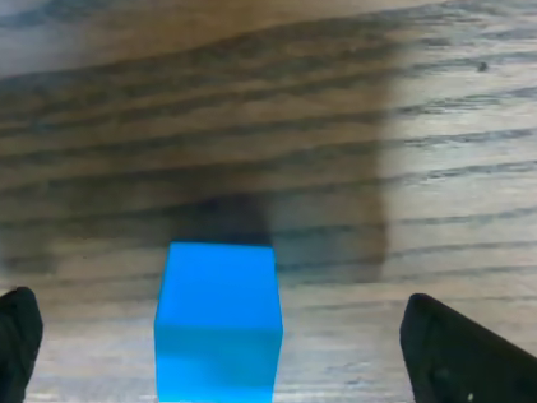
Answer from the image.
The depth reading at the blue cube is 8.4 centimetres.
